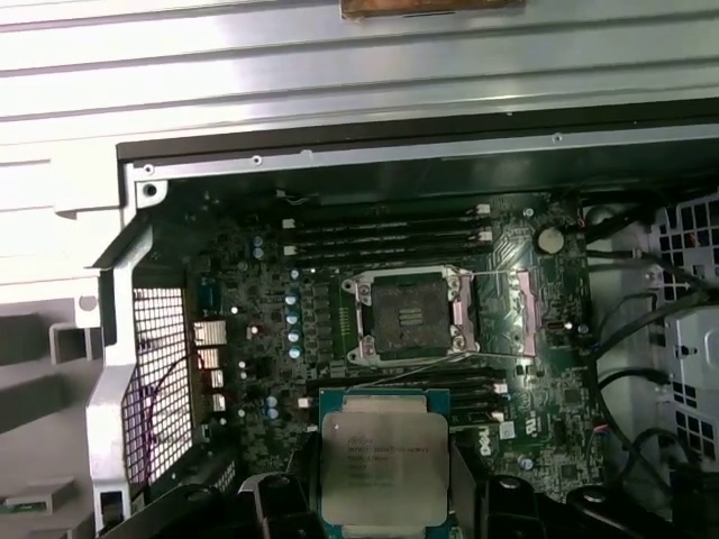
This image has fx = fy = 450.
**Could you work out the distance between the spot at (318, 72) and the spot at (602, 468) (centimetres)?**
~39.6 cm

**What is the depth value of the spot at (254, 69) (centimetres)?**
37.6 cm from the camera.

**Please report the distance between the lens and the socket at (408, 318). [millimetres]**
I'd estimate 348 mm.

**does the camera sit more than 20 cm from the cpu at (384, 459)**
No

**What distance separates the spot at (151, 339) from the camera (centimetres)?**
I'd say 26.3 cm.

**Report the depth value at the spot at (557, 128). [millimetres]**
201 mm.

